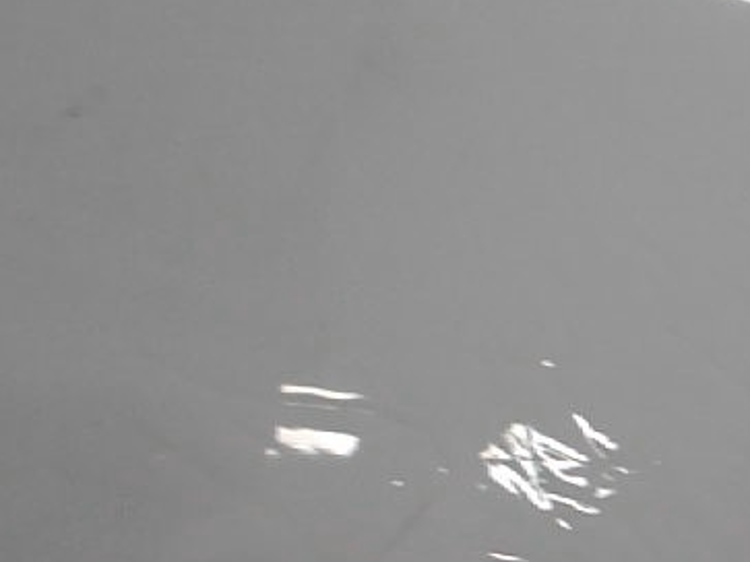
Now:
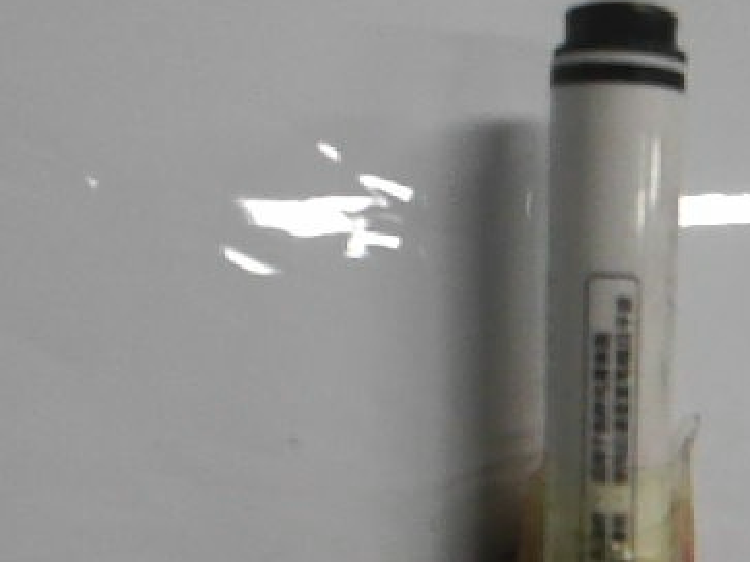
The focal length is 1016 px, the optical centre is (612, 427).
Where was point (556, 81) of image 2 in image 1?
out of view
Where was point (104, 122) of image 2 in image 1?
out of view
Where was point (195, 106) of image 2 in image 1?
out of view
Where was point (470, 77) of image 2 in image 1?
out of view
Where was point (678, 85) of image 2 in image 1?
out of view
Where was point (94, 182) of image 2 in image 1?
out of view
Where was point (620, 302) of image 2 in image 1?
out of view
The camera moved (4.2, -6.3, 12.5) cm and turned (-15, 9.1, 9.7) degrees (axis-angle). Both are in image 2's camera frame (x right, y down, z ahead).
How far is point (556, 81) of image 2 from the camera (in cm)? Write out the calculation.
Match in image 1: out of view, so can't triangulate
Estimated depth ≈ 9.9 cm
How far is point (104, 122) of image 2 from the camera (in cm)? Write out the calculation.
Match in image 1: out of view, so can't triangulate
Estimated depth ≈ 9.8 cm
